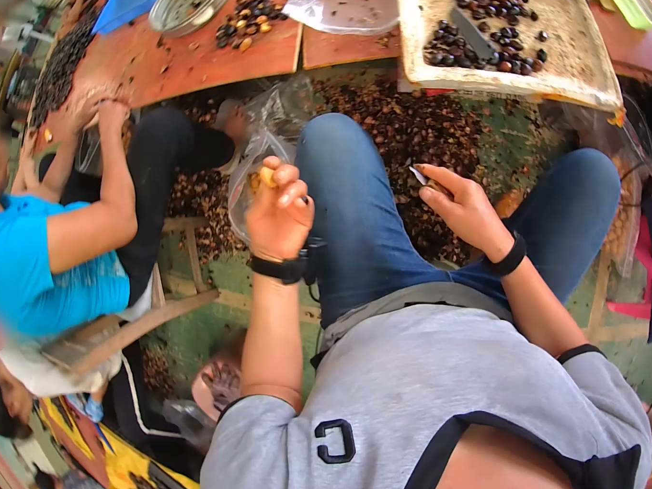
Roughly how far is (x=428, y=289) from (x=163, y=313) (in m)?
0.693

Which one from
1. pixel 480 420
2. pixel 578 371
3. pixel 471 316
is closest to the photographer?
pixel 480 420

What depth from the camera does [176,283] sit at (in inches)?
41.22

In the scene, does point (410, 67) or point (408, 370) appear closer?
point (408, 370)

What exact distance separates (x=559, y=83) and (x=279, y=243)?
0.549 meters

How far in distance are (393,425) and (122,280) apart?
0.660 metres

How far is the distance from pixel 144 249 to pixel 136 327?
244 mm

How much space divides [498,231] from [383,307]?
0.627 ft

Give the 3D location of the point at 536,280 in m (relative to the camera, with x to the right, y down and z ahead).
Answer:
(0.263, 0.049, 0.300)

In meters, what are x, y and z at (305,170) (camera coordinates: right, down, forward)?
(-0.033, -0.113, 0.442)

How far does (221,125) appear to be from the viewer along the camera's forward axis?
0.860 m

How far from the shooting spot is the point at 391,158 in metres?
0.760

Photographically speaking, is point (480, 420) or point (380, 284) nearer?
point (480, 420)

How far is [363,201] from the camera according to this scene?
437 millimetres

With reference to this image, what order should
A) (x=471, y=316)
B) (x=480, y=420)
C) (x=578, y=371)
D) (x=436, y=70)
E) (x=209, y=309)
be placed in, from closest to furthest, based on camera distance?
(x=480, y=420), (x=578, y=371), (x=471, y=316), (x=436, y=70), (x=209, y=309)

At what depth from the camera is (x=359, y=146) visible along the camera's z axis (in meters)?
0.441

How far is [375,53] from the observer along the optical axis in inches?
17.50

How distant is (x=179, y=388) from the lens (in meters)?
1.110

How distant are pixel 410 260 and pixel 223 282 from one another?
2.365 feet

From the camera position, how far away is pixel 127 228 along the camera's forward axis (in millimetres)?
443

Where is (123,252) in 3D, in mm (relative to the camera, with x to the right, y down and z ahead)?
(-463, 25, 556)

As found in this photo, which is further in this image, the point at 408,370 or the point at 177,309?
the point at 177,309

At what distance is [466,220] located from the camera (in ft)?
1.030
